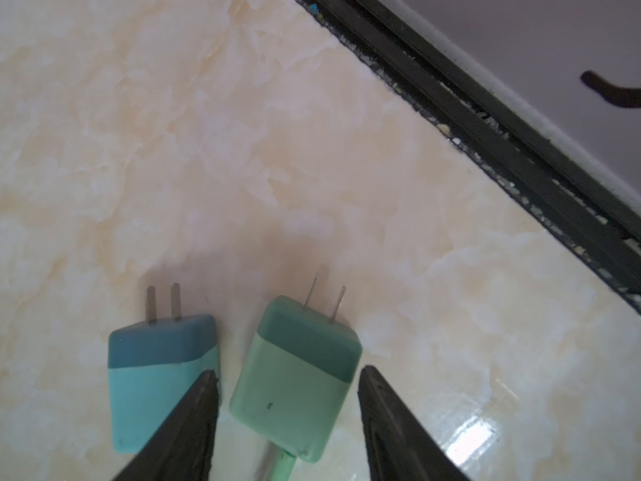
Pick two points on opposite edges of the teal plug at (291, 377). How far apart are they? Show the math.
True size: about 4.0 cm
Edges: (246, 360), (344, 398)
Apparent size = sqrt((344 - 246)^2 + (398 - 360)^2) = 105 px
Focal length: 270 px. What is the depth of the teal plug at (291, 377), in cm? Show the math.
Depth = focal length * true size / apparent size = 270 * 4.0 / 105 = 10.3 cm
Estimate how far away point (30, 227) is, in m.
0.158
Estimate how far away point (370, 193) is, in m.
0.134
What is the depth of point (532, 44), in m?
0.145
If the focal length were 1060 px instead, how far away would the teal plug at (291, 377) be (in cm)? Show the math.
Depth = focal length * true size / apparent size = 1060 * 4.0 / 105 = 40.4 cm
